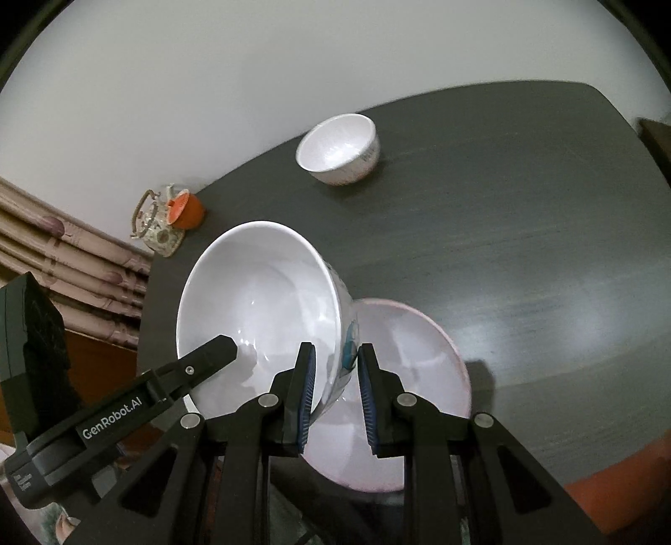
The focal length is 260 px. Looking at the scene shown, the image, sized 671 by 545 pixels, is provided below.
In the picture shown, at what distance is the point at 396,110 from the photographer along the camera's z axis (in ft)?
1.15

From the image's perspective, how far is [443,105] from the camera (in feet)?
1.03

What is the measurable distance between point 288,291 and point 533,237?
0.24 meters

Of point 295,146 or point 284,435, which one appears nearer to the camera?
point 284,435

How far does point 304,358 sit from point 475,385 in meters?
0.18

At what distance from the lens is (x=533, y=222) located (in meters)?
0.21

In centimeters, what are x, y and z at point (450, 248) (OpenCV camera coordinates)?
(11.9, -3.8, 24.7)

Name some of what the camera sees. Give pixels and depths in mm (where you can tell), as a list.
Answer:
- small bowl [338,149]: 325 mm
- pale pink bowl [403,377]
- large bowl [260,310]: 169 mm
- desk [524,210]: 218 mm

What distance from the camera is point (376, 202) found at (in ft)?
1.01

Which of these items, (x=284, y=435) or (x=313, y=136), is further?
(x=313, y=136)

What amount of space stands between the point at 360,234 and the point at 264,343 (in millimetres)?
184

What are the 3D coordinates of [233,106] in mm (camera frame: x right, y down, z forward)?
(-182, -322, 356)

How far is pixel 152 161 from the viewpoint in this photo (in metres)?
0.44

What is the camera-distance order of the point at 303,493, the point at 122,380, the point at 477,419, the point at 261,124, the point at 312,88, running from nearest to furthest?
the point at 477,419, the point at 303,493, the point at 312,88, the point at 261,124, the point at 122,380

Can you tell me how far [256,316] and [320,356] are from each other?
2.01 inches

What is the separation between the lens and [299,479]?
0.769 ft

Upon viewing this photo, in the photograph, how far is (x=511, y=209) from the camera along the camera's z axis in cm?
22.6

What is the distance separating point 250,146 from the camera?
0.45 metres
